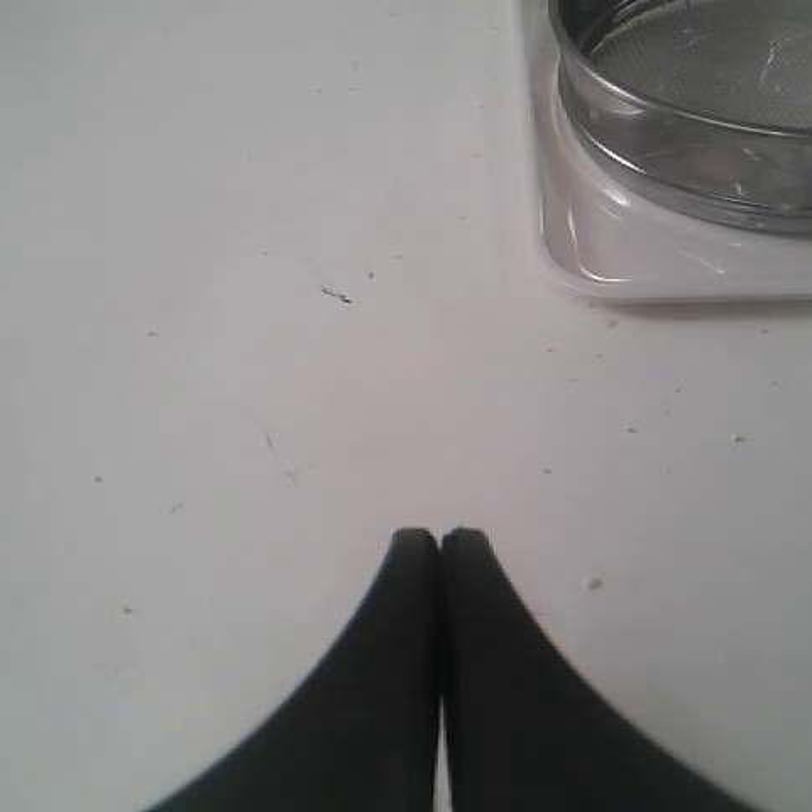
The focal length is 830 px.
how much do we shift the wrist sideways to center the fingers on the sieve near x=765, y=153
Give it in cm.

right 11.3

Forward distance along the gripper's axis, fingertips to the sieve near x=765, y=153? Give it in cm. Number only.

19.2

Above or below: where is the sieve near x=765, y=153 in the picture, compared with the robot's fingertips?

above

